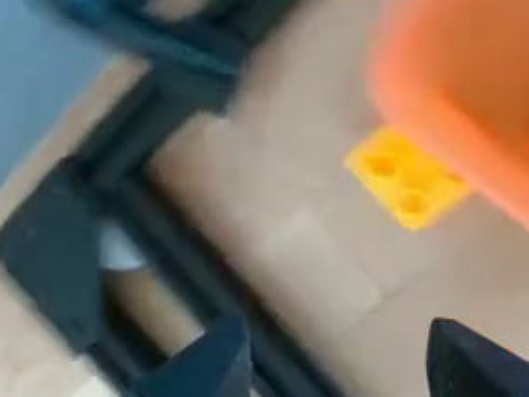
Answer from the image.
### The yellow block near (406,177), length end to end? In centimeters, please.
Around 3.5 centimeters long.

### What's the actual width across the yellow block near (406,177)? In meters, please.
That'd be about 0.023 meters.

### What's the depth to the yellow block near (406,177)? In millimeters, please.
About 195 millimeters from the camera.

